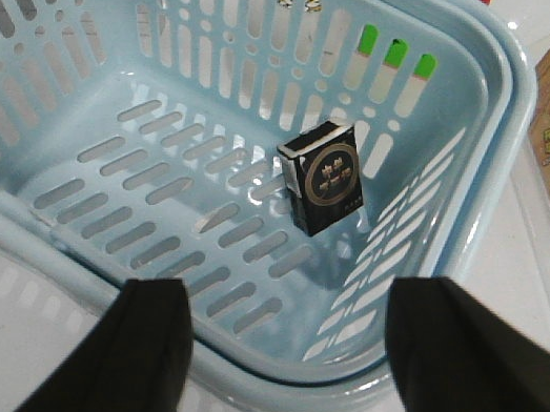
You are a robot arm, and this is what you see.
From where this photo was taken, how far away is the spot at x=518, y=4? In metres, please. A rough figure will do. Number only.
0.54
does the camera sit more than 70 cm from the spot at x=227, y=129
No
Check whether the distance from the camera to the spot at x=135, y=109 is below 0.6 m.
Yes
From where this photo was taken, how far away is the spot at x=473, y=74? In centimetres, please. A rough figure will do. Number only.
27
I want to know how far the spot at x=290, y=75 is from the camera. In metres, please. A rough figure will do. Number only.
0.36
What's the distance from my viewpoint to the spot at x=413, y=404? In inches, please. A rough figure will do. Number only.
4
